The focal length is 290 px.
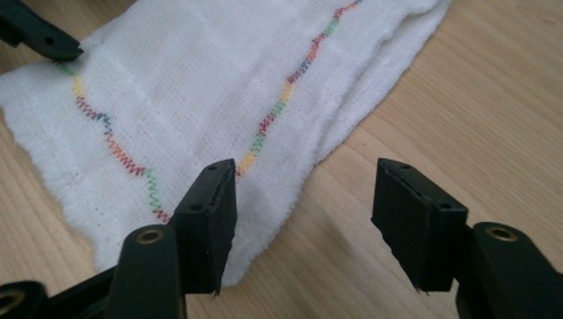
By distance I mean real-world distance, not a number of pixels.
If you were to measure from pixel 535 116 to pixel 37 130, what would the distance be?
0.837 ft

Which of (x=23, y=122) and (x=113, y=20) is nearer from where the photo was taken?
(x=23, y=122)

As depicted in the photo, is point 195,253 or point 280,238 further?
point 280,238

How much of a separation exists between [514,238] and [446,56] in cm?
14.8

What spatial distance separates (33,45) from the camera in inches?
4.81

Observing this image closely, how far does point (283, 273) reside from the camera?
0.114 meters

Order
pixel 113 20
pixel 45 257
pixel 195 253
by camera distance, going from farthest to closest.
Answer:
pixel 113 20 > pixel 45 257 > pixel 195 253

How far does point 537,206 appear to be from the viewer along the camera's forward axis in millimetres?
138

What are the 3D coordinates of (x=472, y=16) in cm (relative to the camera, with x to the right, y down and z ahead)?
(13.1, -9.8, 19.5)

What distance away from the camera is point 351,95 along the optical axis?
15.4cm

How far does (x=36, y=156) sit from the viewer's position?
0.404 ft

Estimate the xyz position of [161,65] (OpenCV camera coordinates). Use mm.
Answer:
(-59, -47, 143)

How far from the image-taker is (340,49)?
0.161m

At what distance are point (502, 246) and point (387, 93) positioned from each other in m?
0.113

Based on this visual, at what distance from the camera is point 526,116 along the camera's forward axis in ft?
0.528

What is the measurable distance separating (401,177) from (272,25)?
0.383 feet

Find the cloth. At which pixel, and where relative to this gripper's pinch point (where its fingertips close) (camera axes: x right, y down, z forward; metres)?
[199, 85], offset (-0.048, -0.045, 0.028)

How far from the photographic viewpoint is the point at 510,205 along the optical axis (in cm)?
13.7
